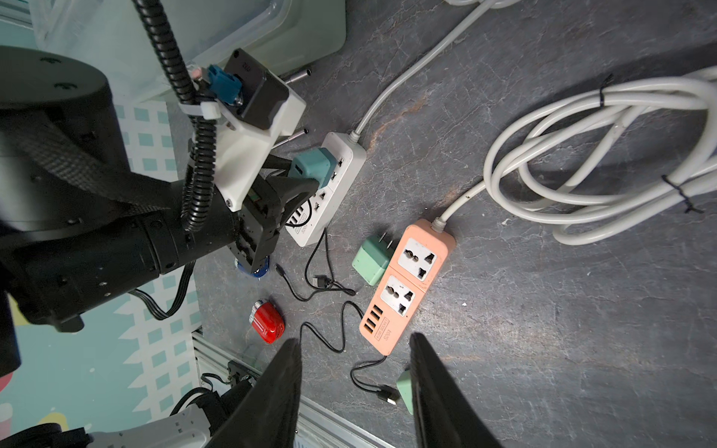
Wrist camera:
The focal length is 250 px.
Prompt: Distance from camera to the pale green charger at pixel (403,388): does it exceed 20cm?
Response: Yes.

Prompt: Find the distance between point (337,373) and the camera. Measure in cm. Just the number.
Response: 40.5

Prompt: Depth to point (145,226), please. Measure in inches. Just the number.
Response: 6.4

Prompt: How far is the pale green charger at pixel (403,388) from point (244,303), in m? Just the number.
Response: 0.382

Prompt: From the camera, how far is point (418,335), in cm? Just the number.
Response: 9.3

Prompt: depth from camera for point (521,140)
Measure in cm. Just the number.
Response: 22.9

